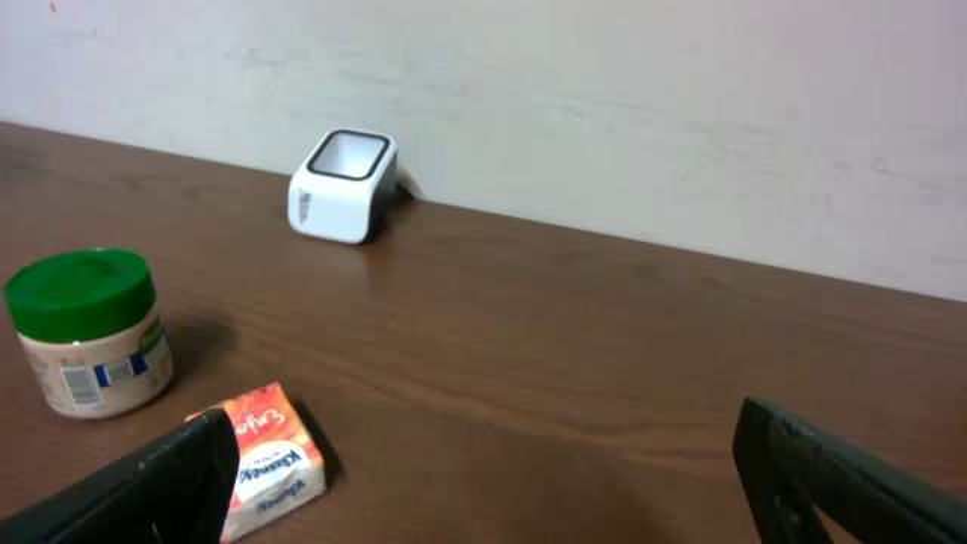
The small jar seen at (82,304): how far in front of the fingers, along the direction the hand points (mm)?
146 millimetres.
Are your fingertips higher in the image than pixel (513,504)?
Yes.
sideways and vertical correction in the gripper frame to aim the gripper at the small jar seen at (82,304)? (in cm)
20.5 centimetres left, then 4.9 centimetres down.
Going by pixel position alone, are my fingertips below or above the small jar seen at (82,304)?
Below.
